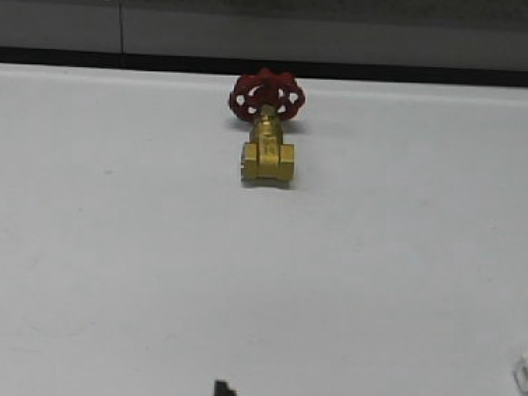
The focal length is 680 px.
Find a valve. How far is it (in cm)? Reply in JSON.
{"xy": [268, 97], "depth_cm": 47.4}
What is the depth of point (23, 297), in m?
0.39
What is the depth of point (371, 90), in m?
0.53
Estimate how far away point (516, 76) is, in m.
0.55
